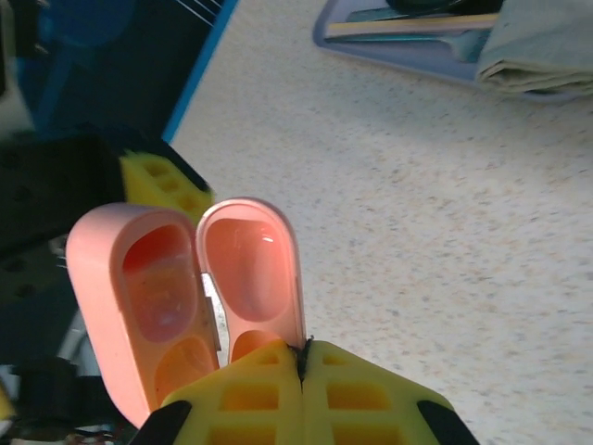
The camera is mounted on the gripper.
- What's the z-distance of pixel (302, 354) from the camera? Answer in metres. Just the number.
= 0.08
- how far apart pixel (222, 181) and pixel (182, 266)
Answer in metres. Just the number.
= 0.42
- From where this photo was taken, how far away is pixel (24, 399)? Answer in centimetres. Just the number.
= 41
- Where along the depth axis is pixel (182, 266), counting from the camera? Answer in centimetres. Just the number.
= 9
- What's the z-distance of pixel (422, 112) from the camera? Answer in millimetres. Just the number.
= 306
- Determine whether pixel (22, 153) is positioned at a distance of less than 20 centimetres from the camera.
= yes
